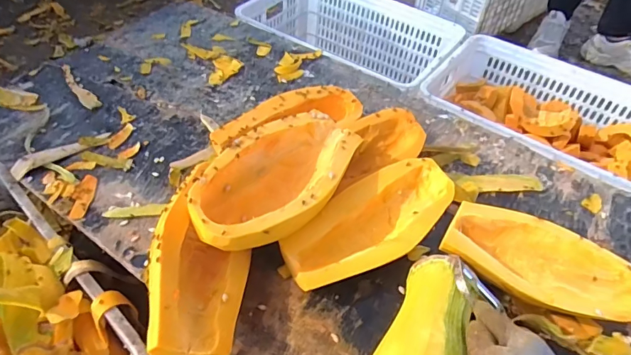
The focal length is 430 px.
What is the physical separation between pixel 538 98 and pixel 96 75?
41.06 inches

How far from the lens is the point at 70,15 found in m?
1.57

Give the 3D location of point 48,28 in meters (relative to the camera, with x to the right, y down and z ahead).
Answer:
(-0.922, -0.514, 1.480)

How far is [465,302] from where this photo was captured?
47.4cm

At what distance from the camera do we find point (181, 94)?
0.85m

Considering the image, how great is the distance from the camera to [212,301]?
513 millimetres

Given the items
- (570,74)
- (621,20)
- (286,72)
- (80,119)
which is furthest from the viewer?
(621,20)

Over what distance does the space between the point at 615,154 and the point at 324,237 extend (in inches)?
30.83

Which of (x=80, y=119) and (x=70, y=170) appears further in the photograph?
(x=80, y=119)

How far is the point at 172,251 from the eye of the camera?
49.7 cm

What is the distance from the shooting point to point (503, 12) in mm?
1530

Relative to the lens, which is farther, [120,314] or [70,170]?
[70,170]

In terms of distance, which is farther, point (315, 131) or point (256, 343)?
point (315, 131)

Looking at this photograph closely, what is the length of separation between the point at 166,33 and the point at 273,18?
332 millimetres

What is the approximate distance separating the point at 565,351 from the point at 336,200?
342 mm

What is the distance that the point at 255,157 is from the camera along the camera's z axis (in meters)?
0.59

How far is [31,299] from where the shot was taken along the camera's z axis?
53.6 centimetres

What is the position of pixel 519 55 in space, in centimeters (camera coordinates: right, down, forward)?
(50.7, -30.5, 106.7)

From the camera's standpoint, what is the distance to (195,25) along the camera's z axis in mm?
1039

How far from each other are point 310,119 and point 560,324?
43.2cm

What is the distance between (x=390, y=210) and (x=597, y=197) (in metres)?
0.36

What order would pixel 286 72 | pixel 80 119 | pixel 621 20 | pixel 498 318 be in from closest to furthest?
1. pixel 498 318
2. pixel 80 119
3. pixel 286 72
4. pixel 621 20

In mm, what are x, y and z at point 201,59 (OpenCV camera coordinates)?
(-248, -257, 930)
